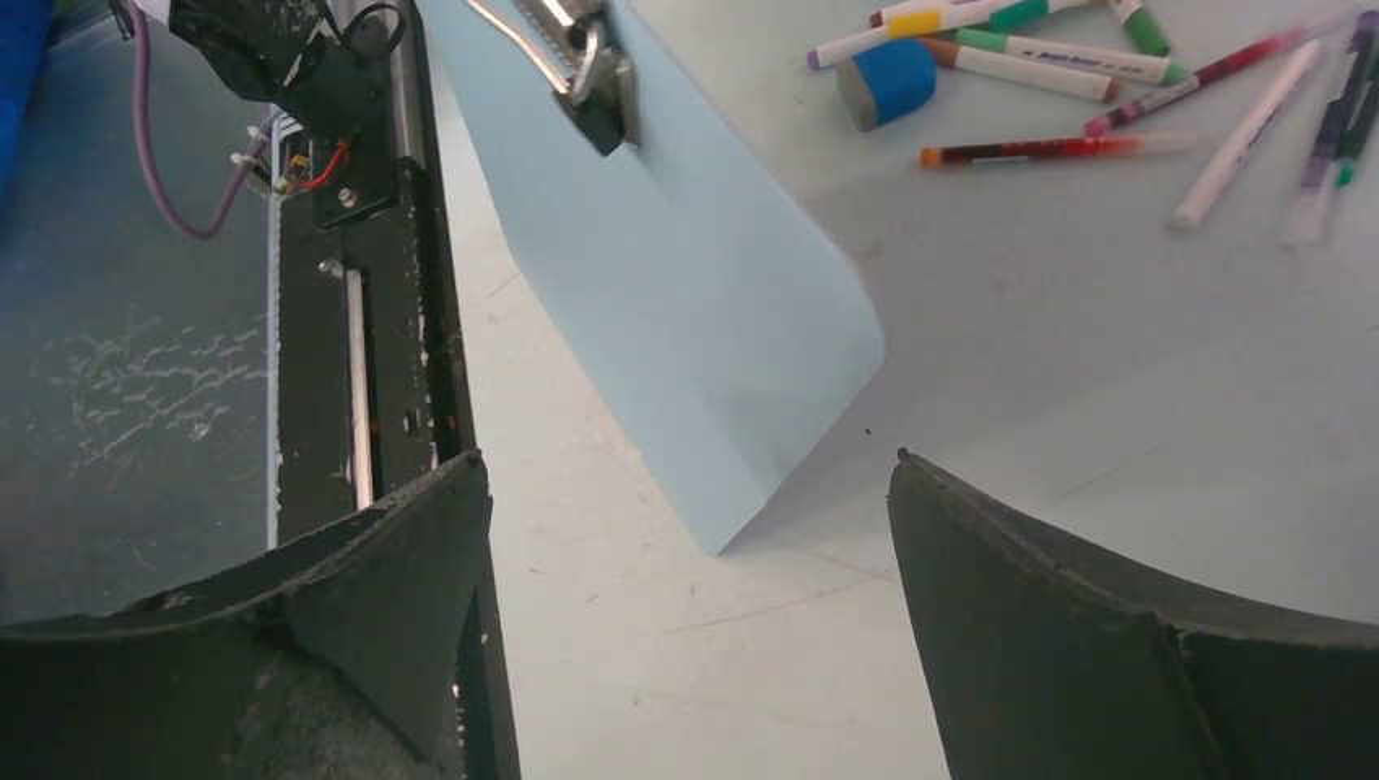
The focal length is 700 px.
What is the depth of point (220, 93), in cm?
62.9
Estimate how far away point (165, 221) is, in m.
0.590
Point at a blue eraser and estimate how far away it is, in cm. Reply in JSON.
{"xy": [888, 77], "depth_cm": 41.4}
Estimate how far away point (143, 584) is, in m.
0.470
